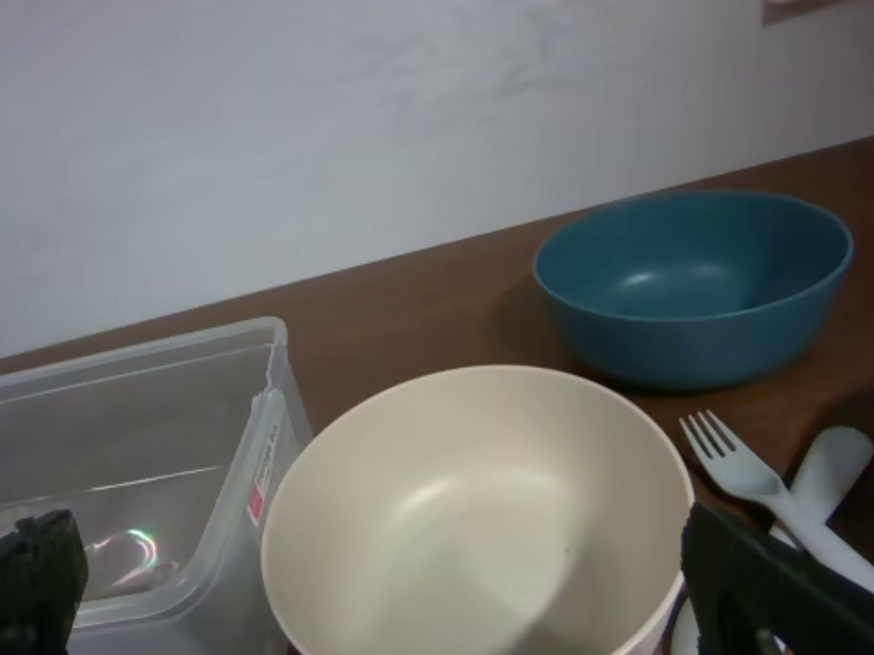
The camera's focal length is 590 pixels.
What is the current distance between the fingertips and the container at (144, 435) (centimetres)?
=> 33.7 cm, roughly.
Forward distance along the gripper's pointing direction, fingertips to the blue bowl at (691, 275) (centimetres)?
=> Close to 33.2 cm.
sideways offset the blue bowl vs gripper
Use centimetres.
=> 23.1 cm right, roughly.
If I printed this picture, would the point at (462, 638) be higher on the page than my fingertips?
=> No.
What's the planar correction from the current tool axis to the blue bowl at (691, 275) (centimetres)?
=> Move the gripper 23.1 cm right and 7.3 cm down.
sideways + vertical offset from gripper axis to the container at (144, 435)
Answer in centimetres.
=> The alignment correction needed for the container at (144, 435) in gripper coordinates is 15.1 cm left and 16.0 cm down.
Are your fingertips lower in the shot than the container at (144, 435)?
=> Yes.
